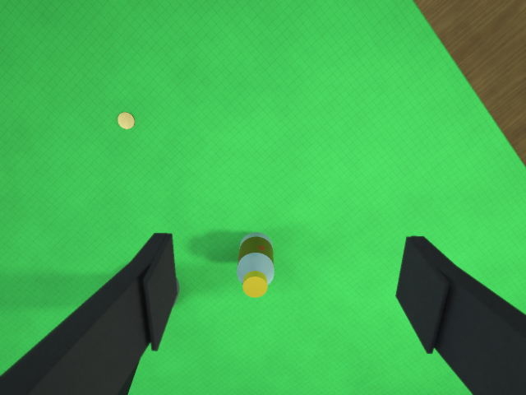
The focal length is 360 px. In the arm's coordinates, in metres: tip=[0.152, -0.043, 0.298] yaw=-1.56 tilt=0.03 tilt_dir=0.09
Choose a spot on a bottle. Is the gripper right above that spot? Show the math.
Bottle: pixel (256, 263)
Spot straight below the gripper: (269, 116)
Offset right in the picture ≈ -0.015 m
Offset up in the picture ≈ -0.171 m
Picture right, in the arm's axes = (cos(yaw), sin(yaw)) = (cos(-1.56), sin(-1.56)) = (0.011, -1.000)
Picture up, in the arm's axes = (-sin(yaw), cos(yaw)) = (1.000, 0.011)
Move = offset right × picture right + offset up × picture up = -0.015 × (0.011, -1.000) + (-0.171) × (1.000, 0.011) = (-0.171, 0.013) m
Goal = tip + move = (0.152, -0.043) + (-0.171, 0.013) = (-0.019, -0.030) m
Distance to move = √((-0.171)² + 0.013²) = 0.171 m
Lined up (within 0.02 m)? 0.171 ≥ 0.02, so no
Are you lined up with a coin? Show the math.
Coin: pixel (126, 120)
Spot straight below the gripper: (269, 116)
Offset right in the picture ≈ -0.186 m
Offset up in the picture ≈ -0.007 m
Picture right, in the arm's axes = (cos(yaw), sin(yaw)) = (cos(-1.56), sin(-1.56)) = (0.011, -1.000)
Picture up, in the arm's axes = (-sin(yaw), cos(yaw)) = (1.000, 0.011)
Move = offset right × picture right + offset up × picture up = -0.186 × (0.011, -1.000) + (-0.007) × (1.000, 0.011) = (-0.009, 0.186) m
Goal = tip + move = (0.152, -0.043) + (-0.009, 0.186) = (0.143, 0.143) m
Distance to move = √((-0.009)² + 0.186²) = 0.186 m
Lined up (within 0.02 m)? 0.186 ≥ 0.02, so no
